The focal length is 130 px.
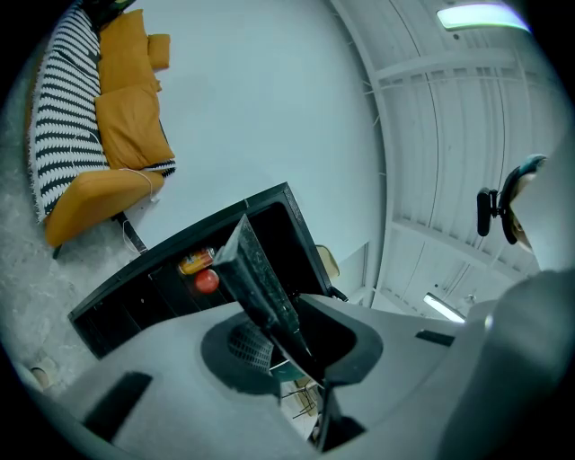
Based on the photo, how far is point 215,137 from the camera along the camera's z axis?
71.0 centimetres

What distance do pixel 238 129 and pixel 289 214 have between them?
2.721 feet

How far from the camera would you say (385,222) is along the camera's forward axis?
1.861 meters

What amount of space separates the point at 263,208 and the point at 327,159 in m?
1.074

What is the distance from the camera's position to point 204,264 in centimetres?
35.4

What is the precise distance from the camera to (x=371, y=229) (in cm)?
186.1

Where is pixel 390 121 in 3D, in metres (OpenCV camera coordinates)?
(1.207, -1.269, 1.114)

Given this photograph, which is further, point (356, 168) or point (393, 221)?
point (393, 221)

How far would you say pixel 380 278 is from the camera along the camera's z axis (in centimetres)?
253.6

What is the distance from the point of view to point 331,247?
1570 mm

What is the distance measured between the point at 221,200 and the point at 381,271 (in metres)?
3.029

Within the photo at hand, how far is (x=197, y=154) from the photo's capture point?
27.70 inches

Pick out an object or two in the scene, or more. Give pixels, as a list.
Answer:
- shelf (255, 275)

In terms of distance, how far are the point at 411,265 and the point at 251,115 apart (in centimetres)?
298.2

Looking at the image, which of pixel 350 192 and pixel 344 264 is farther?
pixel 344 264

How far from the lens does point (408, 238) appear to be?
5.643 feet

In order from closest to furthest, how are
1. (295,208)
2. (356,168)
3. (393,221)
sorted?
(295,208), (356,168), (393,221)

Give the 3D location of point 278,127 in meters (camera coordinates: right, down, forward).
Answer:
(-0.071, -0.743, 0.848)
